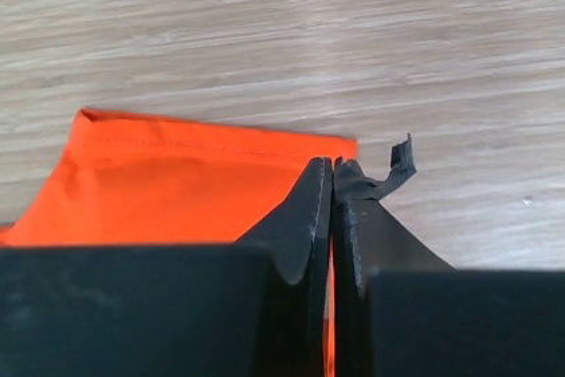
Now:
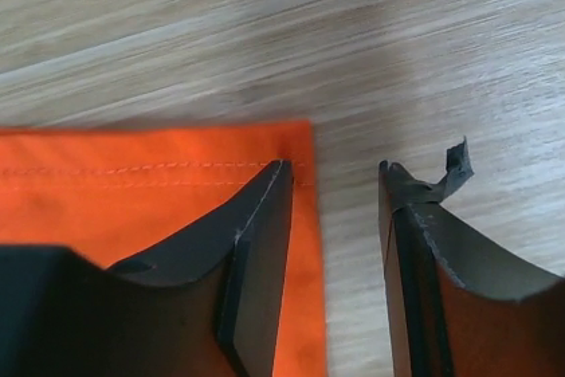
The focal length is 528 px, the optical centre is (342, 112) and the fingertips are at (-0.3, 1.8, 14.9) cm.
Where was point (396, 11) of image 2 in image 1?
[408, 91]
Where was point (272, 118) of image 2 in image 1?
[336, 137]
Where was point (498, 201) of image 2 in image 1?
[452, 204]
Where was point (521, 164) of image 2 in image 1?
[465, 183]
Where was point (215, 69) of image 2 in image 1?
[310, 105]
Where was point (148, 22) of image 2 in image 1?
[279, 75]
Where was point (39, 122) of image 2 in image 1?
[205, 119]
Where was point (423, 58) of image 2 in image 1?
[419, 117]
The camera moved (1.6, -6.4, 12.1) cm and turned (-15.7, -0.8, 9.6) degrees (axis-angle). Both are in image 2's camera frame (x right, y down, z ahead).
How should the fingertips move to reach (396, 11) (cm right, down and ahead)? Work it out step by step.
Match in image 1: (408, 91)
Lens distortion: small
Corrected for the turn = (408, 91) rotated by (15.7, 0.8, -9.6) degrees = (402, -71)
Disparity in y = -71 - 11 = -82 px
Pixels from centre = -71 - 112 = -183 px
Depth = (focal length × move down - pixels from centre × move ahead) / disparity = (528 × (-6.4) - (-183) × 12.1) / (-82) = (-3379.2 - (-2214.3)) / (-82) = -1164.9 / (-82) = 14.2 cm
Right of the camera = (x - centre x) × depth / focal length = (396 - 342) × 14.2 / 528 = 1.5 cm
Down from the camera = (y - centre y) × depth / focal length = (11 - 112) × 14.2 / 528 = -2.7 cm
Offset = (right, down, depth) - fingertips = (1.5, -2.7, 14.2) - (-0.3, 1.8, 14.9) = (1.8, -4.5, -0.7) cm
Between the fingers? no
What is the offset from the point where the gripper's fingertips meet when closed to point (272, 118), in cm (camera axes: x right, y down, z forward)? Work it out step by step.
Match in image 1: (336, 137)
Lens distortion: small
Corrected for the turn = (336, 137) rotated by (15.7, 0.8, -9.6) degrees = (335, -9)
Disparity in y = -9 - 118 = -127 px
Pixels from centre = -9 - 112 = -121 px
Depth = (focal length × move down - pixels from centre × move ahead) / disparity = (528 × (-6.4) - (-121) × 12.1) / (-127) = (-3379.2 - (-1464.1)) / (-127) = -1915.1 / (-127) = 15.1 cm
Right of the camera = (x - centre x) × depth / focal length = (272 - 342) × 15.1 / 528 = -2.0 cm
Down from the camera = (y - centre y) × depth / focal length = (118 - 112) × 15.1 / 528 = 0.2 cm
Offset = (right, down, depth) - fingertips = (-2.0, 0.2, 15.1) - (-0.3, 1.8, 14.9) = (-1.7, -1.6, 0.2) cm
Between the fingers? maybe
